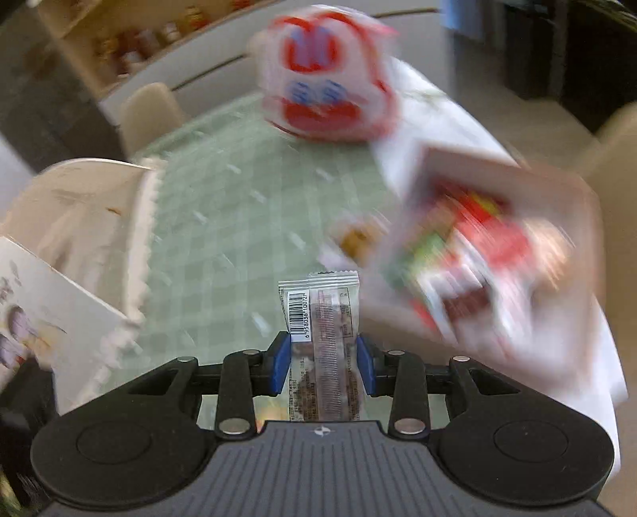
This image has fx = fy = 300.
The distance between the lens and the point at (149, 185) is 53 centimeters.
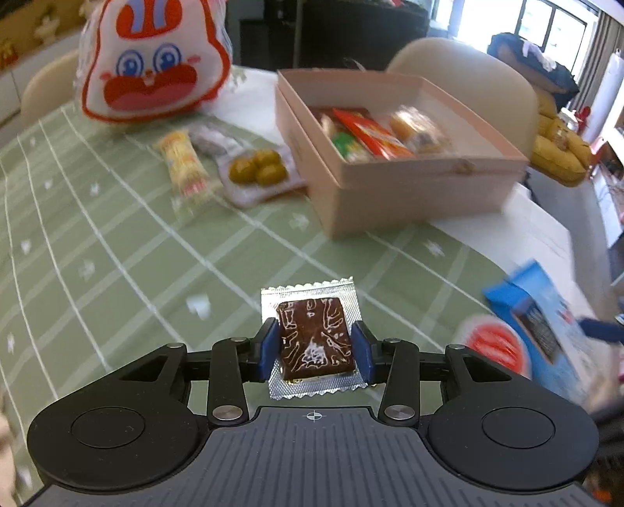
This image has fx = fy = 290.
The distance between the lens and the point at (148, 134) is 30 centimeters.
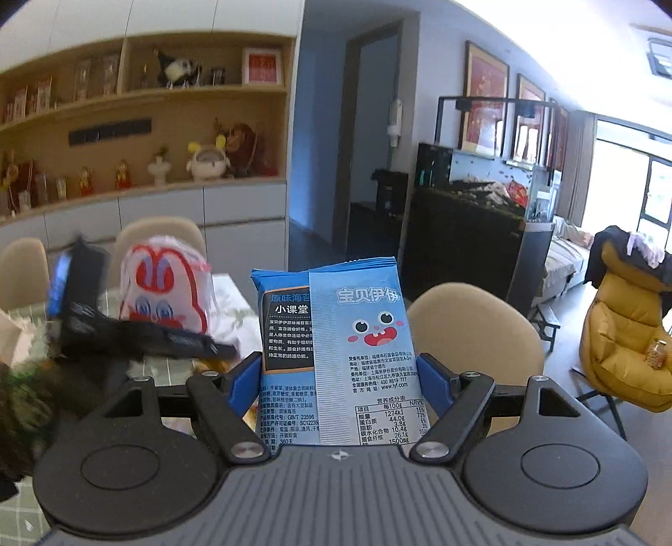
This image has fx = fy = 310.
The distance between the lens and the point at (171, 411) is 8 centimeters.
